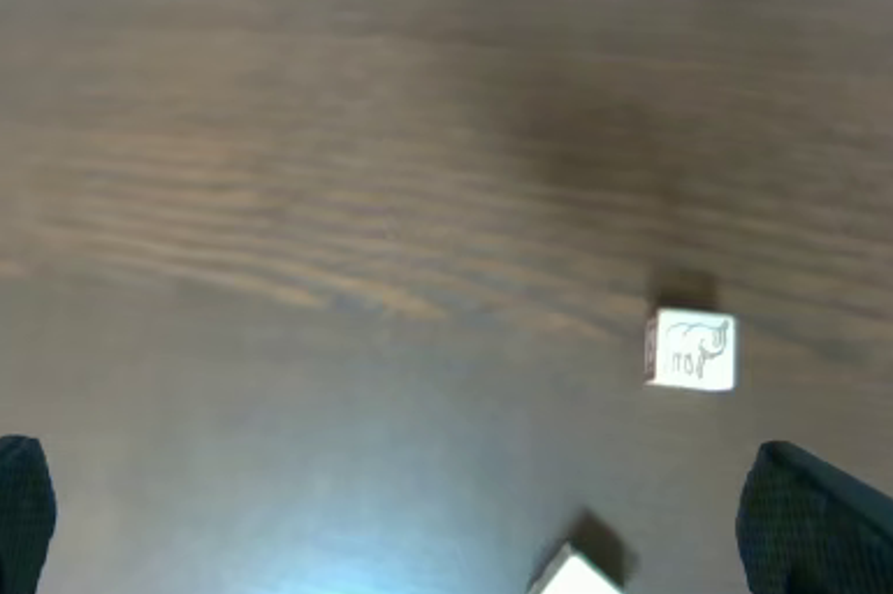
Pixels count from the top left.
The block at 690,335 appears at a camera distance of 0.309 metres.
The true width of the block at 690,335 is 0.035 metres.
